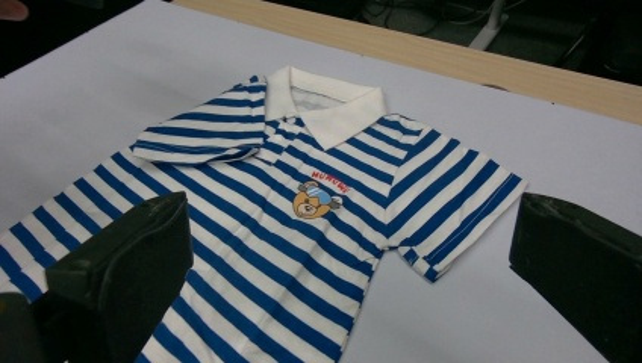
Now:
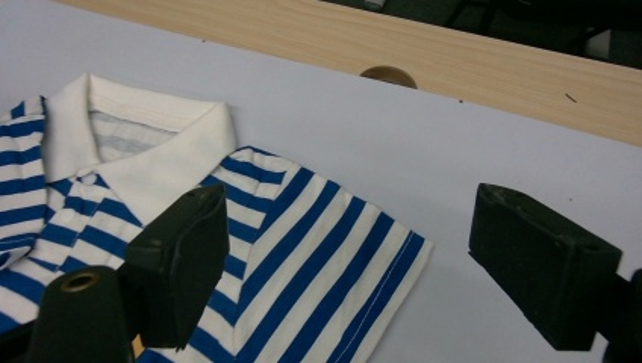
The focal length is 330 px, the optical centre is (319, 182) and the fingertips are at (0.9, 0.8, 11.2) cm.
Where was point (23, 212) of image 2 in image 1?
[251, 133]
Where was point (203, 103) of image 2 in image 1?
[365, 87]
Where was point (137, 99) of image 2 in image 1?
[320, 81]
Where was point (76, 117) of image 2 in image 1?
[283, 87]
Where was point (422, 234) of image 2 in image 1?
[520, 175]
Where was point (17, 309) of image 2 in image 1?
[249, 181]
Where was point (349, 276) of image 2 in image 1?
[465, 193]
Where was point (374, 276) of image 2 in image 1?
[484, 195]
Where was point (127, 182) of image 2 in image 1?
[316, 124]
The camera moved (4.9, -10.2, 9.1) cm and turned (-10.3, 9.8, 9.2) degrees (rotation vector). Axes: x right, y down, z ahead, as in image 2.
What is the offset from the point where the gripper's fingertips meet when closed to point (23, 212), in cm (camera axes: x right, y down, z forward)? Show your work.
Same point in image 1: (251, 133)
Lens distortion: small
Without the rotation = (251, 133) rotated by (10.3, -9.8, -9.2) degrees = (172, 83)
Shift in x = 172 - 23 = 149 px
Pixels from centre = 172 - 319 = -147 px
Depth = (focal length * move right - pixels from centre * move ahead) / shift = (330 * 4.9 - (-147) * 9.1) / 149 = (1617 - (-1337.7)) / 149 = 2954.7 / 149 = 19.8 cm
Right of the camera ≈ -18.0 cm
Down from the camera ≈ 1.9 cm
From the fingertips = (right, down, depth) - fingertips = (-18.0, 1.9, 19.8) - (0.9, 0.8, 11.2) = (-18.9, 1.1, 8.6) cm
Between the fingers? no
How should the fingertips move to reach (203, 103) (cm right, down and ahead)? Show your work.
Same point in image 1: (365, 87)
Lens distortion: small
Without the rotation = (365, 87) rotated by (10.3, -9.8, -9.2) degrees = (288, 17)
Shift in y = 17 - 103 = -86 px
Pixels from centre = 17 - 182 = -165 px
Depth = (focal length * move down - pixels from centre * move ahead) / shift = (330 * (-10.2) - (-165) * 9.1) / (-86) = (-3366 - (-1501.5)) / (-86) = -1864.5 / (-86) = 21.7 cm
Right of the camera = (x - centre x) * depth / focal length = (203 - 319) * 21.7 / 330 = -7.6 cm
Down from the camera = (y - centre y) * depth / focal length = (103 - 182) * 21.7 / 330 = -5.2 cm
From the fingertips = (right, down, depth) - fingertips = (-7.6, -5.2, 21.7) - (0.9, 0.8, 11.2) = (-8.5, -6.0, 10.5) cm
Between the fingers? no
